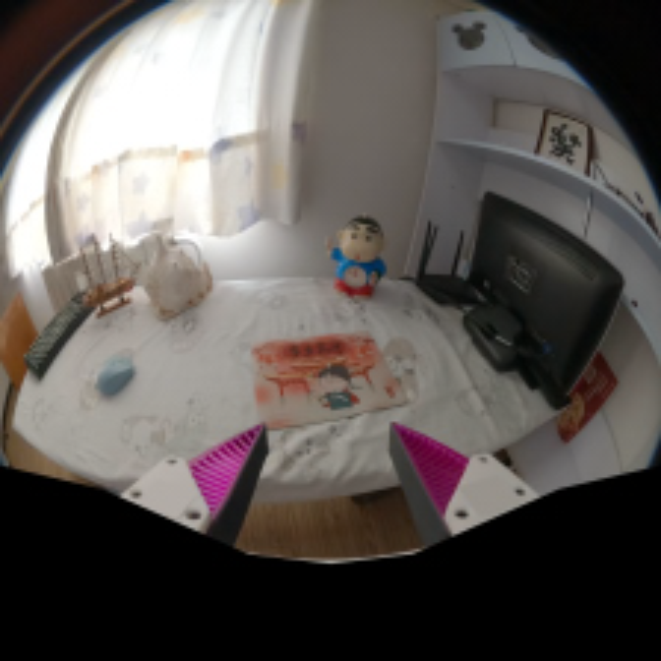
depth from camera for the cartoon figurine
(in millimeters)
622 mm
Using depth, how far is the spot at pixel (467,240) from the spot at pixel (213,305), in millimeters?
1013 mm
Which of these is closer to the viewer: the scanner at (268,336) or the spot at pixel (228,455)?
I can't find the scanner in this picture.
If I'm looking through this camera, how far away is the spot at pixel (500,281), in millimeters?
571 mm
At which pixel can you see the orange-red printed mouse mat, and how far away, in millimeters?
(320,367), 493 mm
